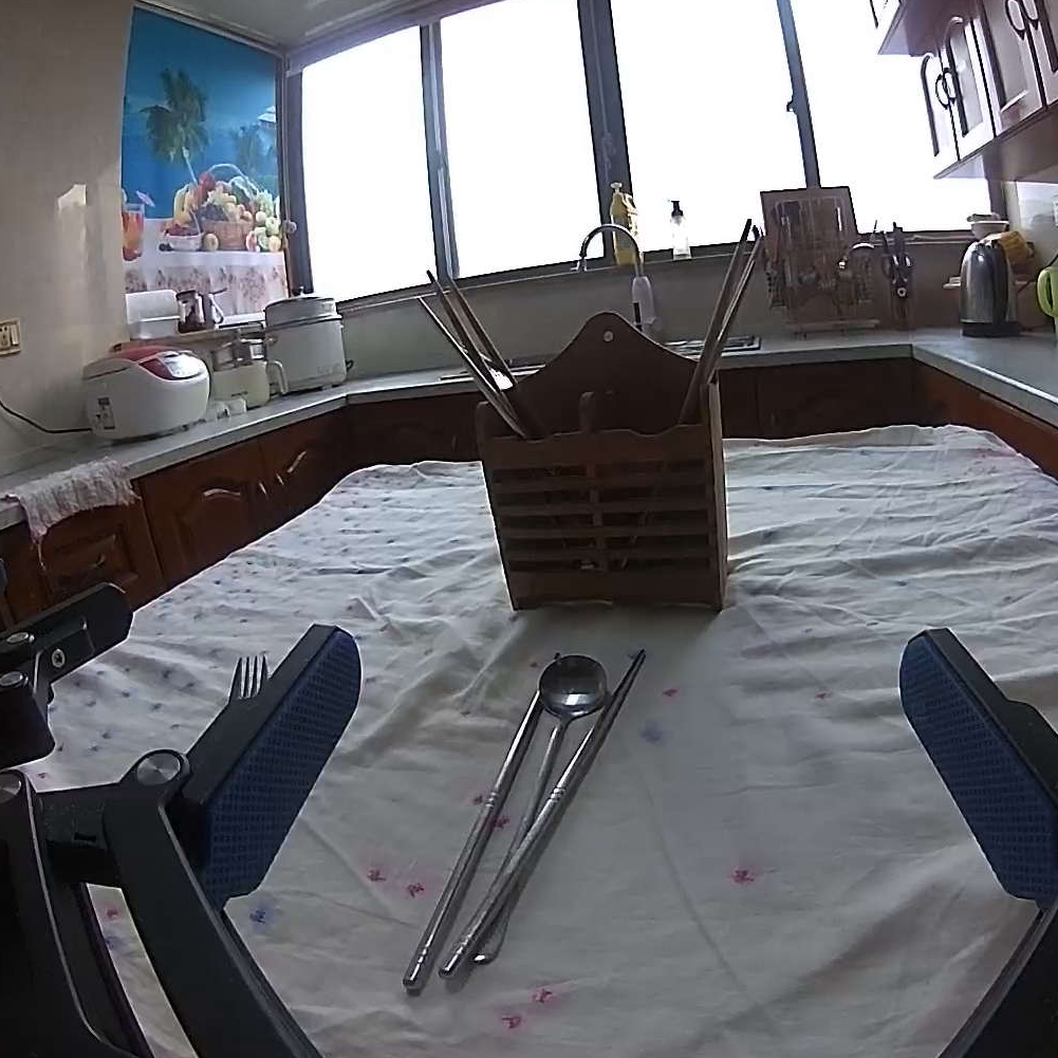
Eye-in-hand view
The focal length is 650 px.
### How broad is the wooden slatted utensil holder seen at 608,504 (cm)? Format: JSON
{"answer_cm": 15.2}

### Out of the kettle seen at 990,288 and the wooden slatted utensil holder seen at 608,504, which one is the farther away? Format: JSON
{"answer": "kettle"}

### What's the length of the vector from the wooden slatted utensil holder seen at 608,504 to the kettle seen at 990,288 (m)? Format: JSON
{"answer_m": 1.358}

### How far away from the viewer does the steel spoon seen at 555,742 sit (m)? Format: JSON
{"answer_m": 0.283}

